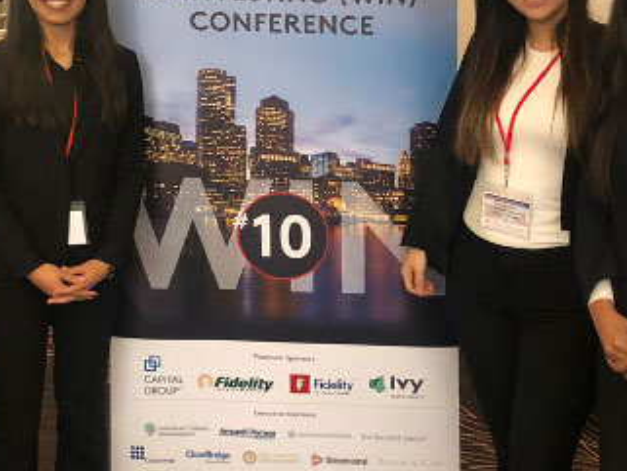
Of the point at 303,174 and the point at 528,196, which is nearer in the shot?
the point at 528,196

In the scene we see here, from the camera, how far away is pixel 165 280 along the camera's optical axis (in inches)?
117

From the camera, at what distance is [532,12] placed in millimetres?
2404

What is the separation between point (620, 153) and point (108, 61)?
1073mm

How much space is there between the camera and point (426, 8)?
114 inches

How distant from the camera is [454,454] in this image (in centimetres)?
303

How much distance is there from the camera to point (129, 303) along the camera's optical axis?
9.81 feet

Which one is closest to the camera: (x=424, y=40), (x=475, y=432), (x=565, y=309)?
(x=565, y=309)

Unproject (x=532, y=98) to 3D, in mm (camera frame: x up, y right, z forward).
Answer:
(258, 412, 2419)

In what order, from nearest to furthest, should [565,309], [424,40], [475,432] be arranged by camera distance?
[565,309], [424,40], [475,432]

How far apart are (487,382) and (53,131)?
1018 mm

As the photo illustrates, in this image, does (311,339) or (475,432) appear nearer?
(311,339)

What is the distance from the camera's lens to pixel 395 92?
292 cm

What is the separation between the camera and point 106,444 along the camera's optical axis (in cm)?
290

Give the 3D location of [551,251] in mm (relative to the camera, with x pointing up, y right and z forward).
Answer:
(-30, 445, 2387)

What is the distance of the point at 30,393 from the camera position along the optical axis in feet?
8.75

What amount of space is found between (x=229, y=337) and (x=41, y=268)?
0.60m

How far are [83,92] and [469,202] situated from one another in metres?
0.82

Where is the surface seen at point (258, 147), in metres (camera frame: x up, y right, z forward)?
(0.20, -0.13, 2.93)

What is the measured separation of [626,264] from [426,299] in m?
0.84

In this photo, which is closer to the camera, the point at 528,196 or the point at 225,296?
the point at 528,196

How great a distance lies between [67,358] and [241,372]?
1.57 feet

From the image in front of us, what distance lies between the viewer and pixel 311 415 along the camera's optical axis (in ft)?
9.92
